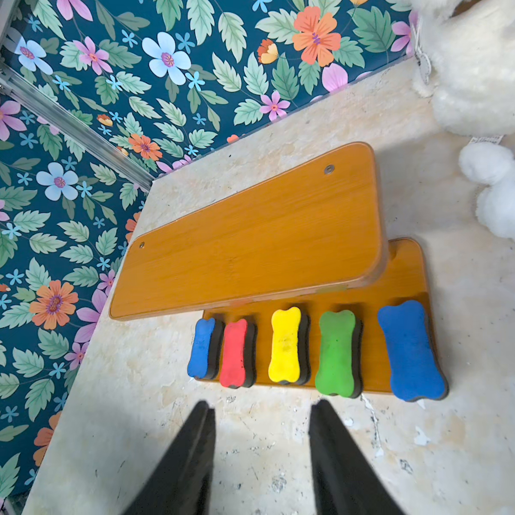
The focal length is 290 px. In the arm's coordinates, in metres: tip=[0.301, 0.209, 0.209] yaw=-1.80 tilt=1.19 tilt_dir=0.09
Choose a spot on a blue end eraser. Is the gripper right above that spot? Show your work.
Blue end eraser: pixel (410, 348)
Going straight down, the gripper lands at: (414, 447)
Gap right in the image ≈ 0.022 m
Gap up in the image ≈ 0.061 m
Image right, in the arm's axes = (cos(yaw), sin(yaw)) = (cos(-1.80), sin(-1.80)) = (-0.227, -0.974)
Image up, in the arm's axes = (-sin(yaw), cos(yaw)) = (0.974, -0.227)
Move = gap right · image right + gap up · image up = 0.022 · (-0.227, -0.974) + 0.061 · (0.974, -0.227) = (0.054, -0.035) m
Goal = tip + move = (0.301, 0.209) + (0.054, -0.035) = (0.355, 0.174) m
Length of the move = √(0.054² + (-0.035)²) = 0.064 m
Lined up (within 0.02 m)? 0.064 ≥ 0.02, so no
